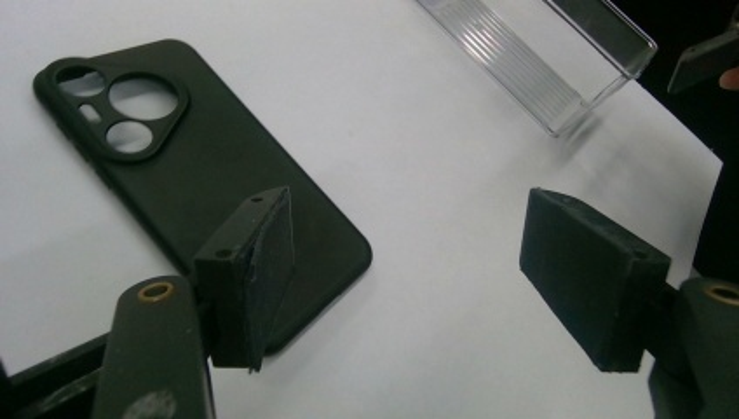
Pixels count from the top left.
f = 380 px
does pixel (x=412, y=273) sit closer to the lens than the case at (x=175, y=164) does
Reply YES or NO.
Answer: NO
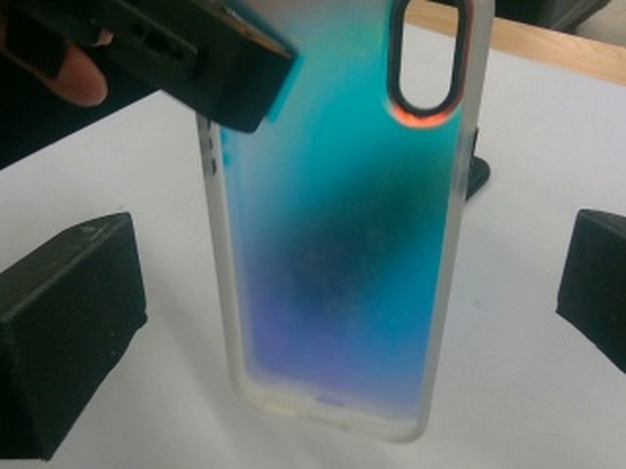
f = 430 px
does pixel (x=343, y=137) sit closer to the lens than pixel (x=14, y=180) does
Reply YES or NO.
Answer: YES
